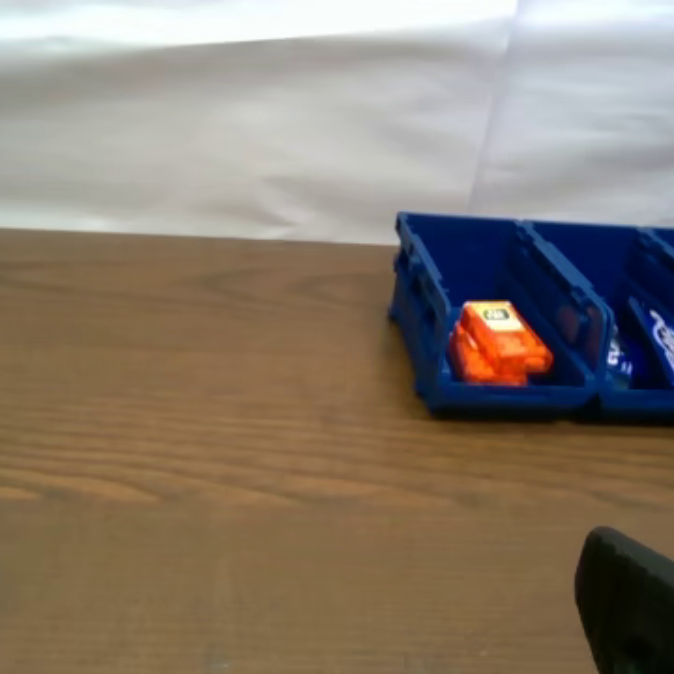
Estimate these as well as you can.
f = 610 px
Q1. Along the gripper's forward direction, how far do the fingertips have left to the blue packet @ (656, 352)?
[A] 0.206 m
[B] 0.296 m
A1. [B]

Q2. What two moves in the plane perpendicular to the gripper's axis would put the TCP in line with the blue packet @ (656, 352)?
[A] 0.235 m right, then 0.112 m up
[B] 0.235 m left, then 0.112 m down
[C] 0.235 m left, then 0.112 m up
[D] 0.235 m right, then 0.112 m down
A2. [D]

